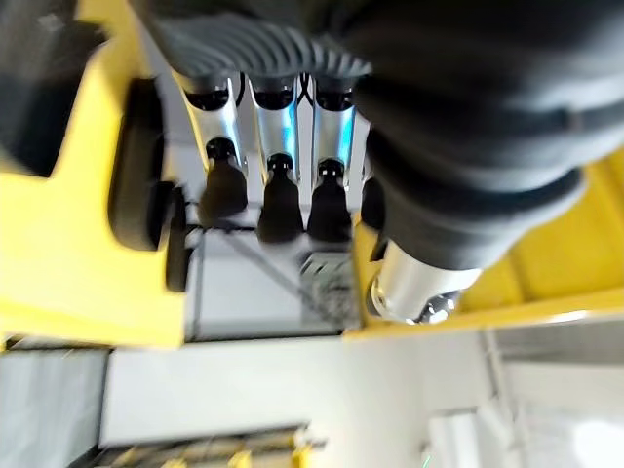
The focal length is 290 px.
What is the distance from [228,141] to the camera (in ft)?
0.452

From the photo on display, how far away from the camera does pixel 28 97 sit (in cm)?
15.6

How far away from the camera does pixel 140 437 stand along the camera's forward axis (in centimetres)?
161.1

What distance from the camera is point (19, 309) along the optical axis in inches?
6.88

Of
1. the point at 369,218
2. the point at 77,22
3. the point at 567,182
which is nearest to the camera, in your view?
the point at 567,182

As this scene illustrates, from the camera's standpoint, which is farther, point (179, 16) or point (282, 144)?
point (282, 144)

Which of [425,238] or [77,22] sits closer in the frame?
[425,238]

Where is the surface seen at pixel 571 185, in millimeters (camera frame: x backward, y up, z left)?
(-63, 12, -54)

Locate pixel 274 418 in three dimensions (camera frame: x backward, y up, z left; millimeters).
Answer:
(-1854, -1124, 296)

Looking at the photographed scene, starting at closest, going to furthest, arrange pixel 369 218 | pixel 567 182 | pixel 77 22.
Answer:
pixel 567 182 < pixel 369 218 < pixel 77 22

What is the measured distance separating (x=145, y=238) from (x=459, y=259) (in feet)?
1.078

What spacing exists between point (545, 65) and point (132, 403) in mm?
2177

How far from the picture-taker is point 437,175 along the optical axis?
0.063 meters

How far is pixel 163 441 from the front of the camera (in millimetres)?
1634

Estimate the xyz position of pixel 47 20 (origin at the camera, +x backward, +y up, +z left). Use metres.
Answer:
(-0.164, 0.126, 0.157)

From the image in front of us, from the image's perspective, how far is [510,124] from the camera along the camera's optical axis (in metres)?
0.047

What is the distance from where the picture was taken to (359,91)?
0.218ft

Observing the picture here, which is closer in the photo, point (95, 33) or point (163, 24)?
point (163, 24)

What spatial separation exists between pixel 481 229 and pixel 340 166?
3.30 inches

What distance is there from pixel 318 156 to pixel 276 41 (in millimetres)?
74

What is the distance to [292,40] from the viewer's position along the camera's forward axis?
68 mm

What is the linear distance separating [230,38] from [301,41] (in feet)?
0.053
